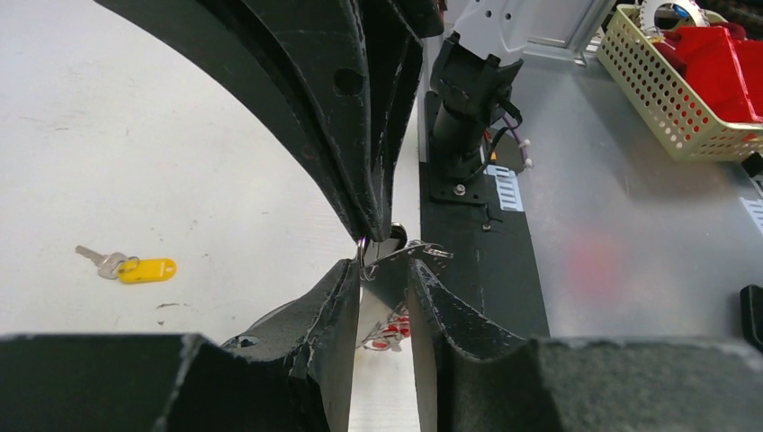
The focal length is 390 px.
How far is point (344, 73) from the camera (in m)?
0.100
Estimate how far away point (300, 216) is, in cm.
41.9
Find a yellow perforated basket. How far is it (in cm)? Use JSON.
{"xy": [697, 137], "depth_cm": 53.8}
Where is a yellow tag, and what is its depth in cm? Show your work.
Location: (139, 270)
Edge pixels: (118, 270), (175, 270)
Apparent size = 175 - 118 = 57 px
True size ≈ 4.9 cm
Depth = focal length * true size / apparent size = 390 * 4.9 / 57 = 33.5 cm
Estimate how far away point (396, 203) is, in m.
0.451
